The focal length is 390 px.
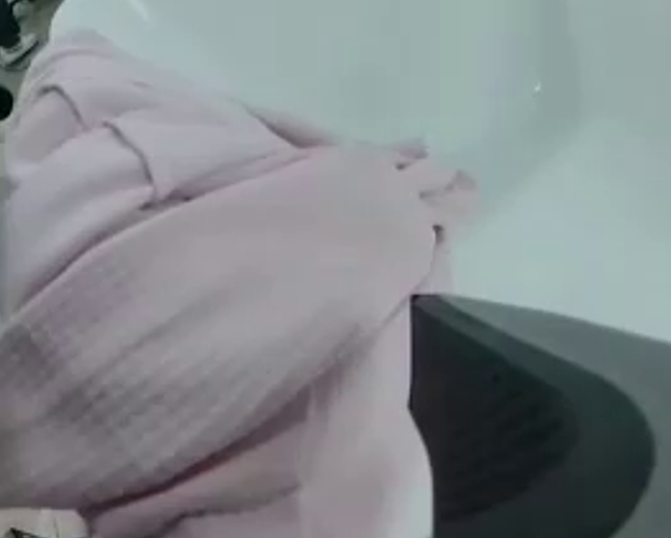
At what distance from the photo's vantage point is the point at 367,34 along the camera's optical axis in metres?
0.441

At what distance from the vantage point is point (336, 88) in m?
0.460

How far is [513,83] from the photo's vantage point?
569 mm

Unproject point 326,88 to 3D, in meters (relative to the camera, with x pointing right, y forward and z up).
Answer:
(-0.001, 0.454, 0.217)

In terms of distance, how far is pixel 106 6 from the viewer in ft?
0.895

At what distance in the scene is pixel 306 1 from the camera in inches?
15.01

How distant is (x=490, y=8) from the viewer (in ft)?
1.610

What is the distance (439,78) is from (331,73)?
175 mm

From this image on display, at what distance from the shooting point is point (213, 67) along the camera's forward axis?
370mm

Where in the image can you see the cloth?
(195, 336)

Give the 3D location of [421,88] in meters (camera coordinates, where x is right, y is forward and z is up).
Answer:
(0.132, 0.524, 0.238)

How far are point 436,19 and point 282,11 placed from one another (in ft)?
0.743

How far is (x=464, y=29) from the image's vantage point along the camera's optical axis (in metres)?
0.497
